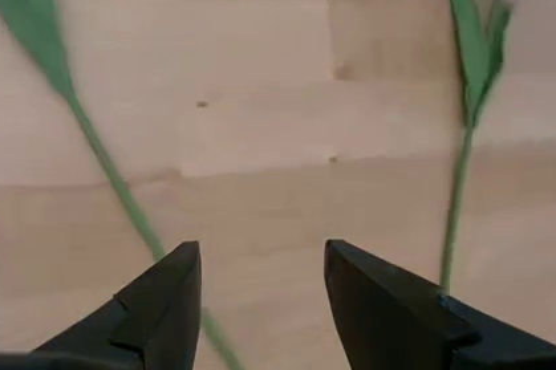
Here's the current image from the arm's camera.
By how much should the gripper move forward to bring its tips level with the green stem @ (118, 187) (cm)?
10.4 centimetres.
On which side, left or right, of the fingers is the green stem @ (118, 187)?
Pretty sure it's left.
